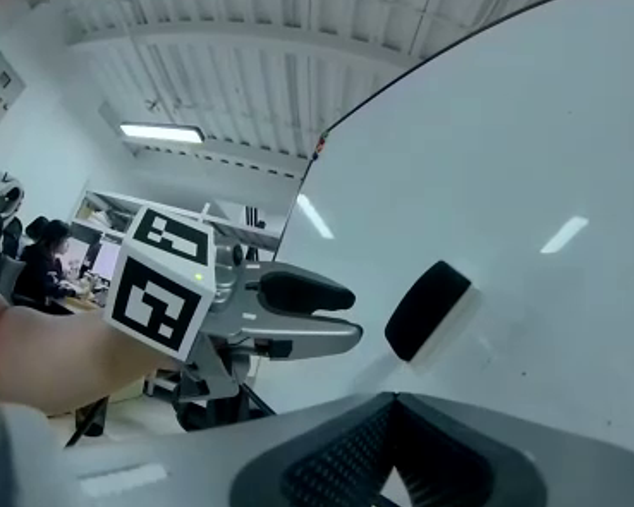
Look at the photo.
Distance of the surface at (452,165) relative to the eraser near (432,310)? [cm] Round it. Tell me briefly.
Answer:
Approximately 23 cm.
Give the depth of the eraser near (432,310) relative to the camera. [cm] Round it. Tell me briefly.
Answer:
It's roughly 25 cm from the lens.
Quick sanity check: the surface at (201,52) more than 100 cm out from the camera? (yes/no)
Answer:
Yes
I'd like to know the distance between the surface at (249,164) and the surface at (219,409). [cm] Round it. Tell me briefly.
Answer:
Somewhere around 288 cm.
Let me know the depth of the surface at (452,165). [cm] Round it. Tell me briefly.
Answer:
34 cm.
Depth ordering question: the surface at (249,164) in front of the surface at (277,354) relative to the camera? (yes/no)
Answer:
No
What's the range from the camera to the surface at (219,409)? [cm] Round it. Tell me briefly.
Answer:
It's 122 cm away.
